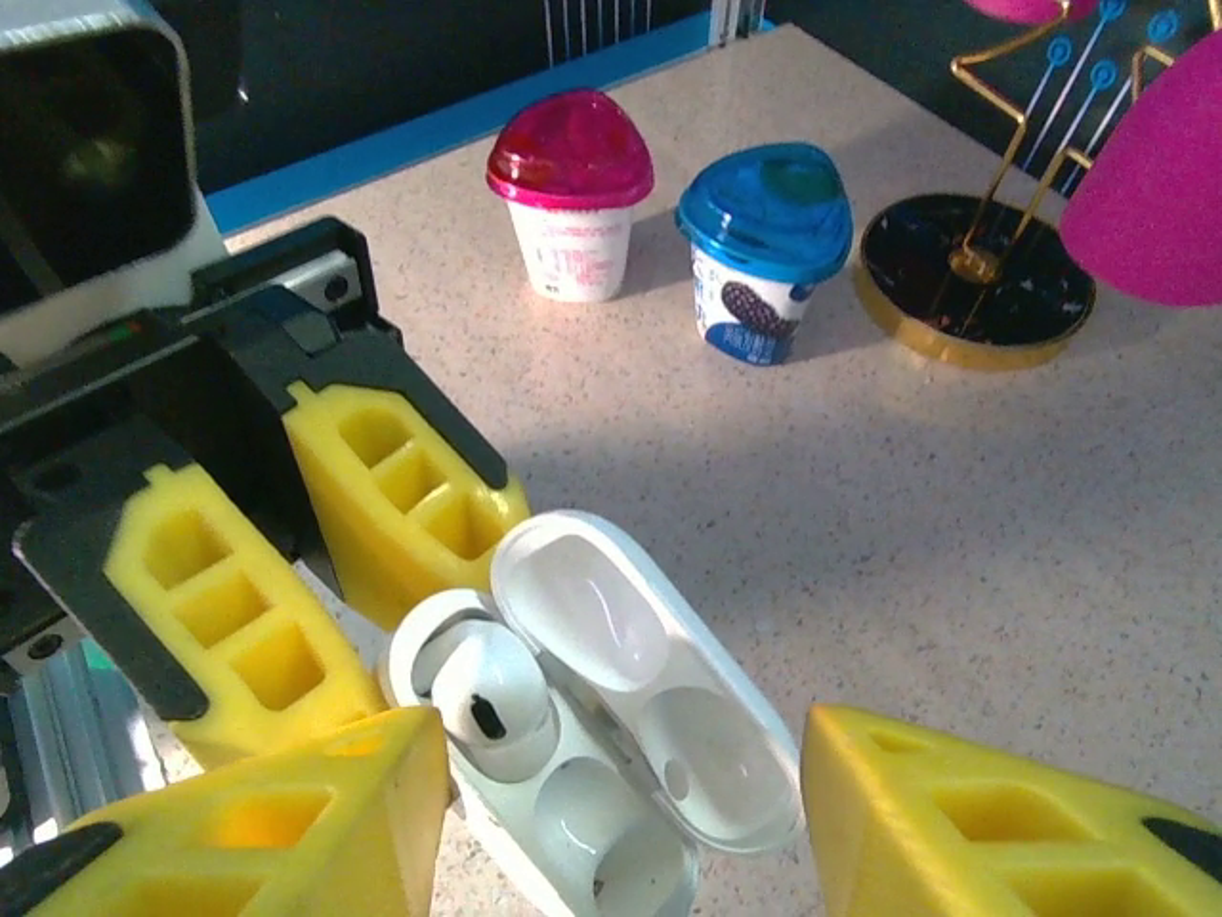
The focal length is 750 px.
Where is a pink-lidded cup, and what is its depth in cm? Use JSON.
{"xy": [569, 193], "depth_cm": 43.0}
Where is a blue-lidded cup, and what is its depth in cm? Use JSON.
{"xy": [764, 249], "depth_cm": 39.8}
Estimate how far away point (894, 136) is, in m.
0.619
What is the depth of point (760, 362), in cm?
47.6
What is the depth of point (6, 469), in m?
0.113
